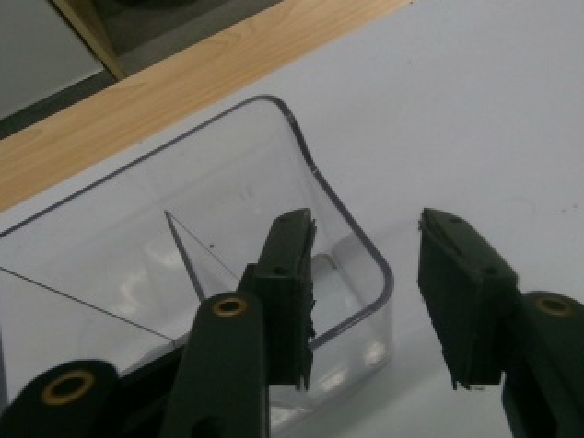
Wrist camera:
Query: What's the distance from my viewpoint to point [546, 284]? (Unit: inches) Just the number.
Result: 6.4
Query: Say the depth of point [157, 297]. (Unit: inches) Just the number.
Result: 8.0
Query: Is the distance from the camera to point [538, 418] smaller than the distance from the camera to point [577, 54]? (Y/N)
Result: Y
Query: From where the camera stands, is point [548, 361] or point [39, 57] closer?
Result: point [548, 361]
Query: Does point [41, 19] lie beyond 100 inches of the camera? (Y/N)
Result: N
